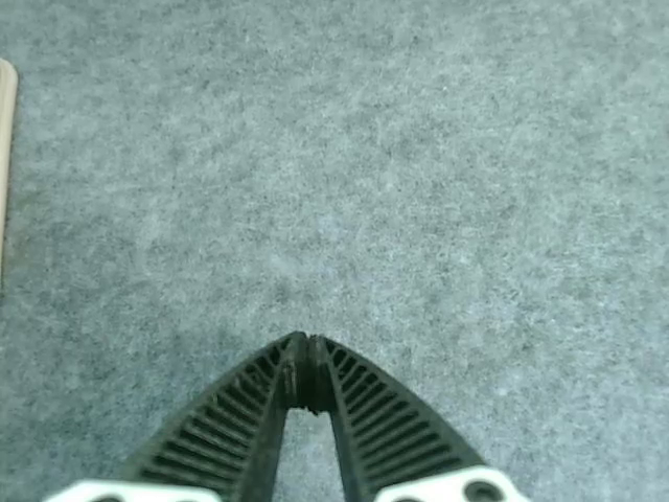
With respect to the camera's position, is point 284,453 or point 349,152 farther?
point 349,152

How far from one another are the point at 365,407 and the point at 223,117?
6.21 inches

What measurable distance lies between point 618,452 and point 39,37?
31.6 cm

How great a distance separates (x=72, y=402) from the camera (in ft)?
0.548

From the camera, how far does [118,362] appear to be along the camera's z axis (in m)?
0.171

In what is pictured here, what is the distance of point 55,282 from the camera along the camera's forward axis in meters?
0.185

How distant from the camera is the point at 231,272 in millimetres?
183

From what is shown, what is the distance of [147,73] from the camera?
224 mm

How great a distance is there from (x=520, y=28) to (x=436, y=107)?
2.42 inches

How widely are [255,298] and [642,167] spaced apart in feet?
0.545

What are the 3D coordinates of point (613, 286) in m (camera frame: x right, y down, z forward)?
(0.101, 0.013, 0.176)

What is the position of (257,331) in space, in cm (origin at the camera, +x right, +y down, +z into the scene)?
(-3.1, 3.0, 17.4)

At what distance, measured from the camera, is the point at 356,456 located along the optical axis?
85mm

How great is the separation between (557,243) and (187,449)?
0.506 feet

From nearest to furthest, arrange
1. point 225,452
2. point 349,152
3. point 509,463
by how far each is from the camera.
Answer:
point 225,452, point 509,463, point 349,152

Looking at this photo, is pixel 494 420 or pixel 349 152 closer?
pixel 494 420

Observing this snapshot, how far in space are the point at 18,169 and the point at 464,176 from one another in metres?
0.193

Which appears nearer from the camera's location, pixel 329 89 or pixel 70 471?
pixel 70 471

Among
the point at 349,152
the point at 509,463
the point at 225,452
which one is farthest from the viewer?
the point at 349,152

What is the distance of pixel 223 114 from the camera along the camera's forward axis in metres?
0.212

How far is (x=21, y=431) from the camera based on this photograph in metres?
0.164

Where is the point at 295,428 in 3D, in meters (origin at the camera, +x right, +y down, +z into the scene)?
(-0.016, 0.061, 0.163)

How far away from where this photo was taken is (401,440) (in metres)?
0.087
